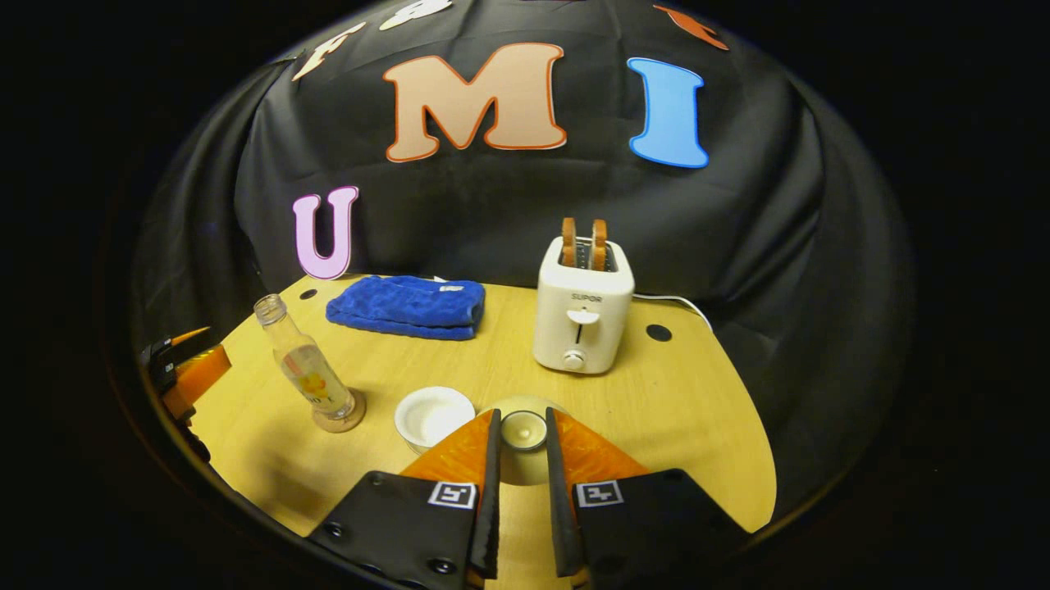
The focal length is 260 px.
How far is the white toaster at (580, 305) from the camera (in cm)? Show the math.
True size: about 11.5 cm
Edge pixels: (537, 302), (628, 309)
Size in the image = sqrt((628 - 537)^2 + (309 - 302)^2) = 91 px
Distance from the camera = focal length * true size / size in the image = 260 * 11.5 / 91 = 32.9 cm
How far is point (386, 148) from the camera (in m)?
0.437
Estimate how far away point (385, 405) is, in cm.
31.1
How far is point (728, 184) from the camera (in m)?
0.357
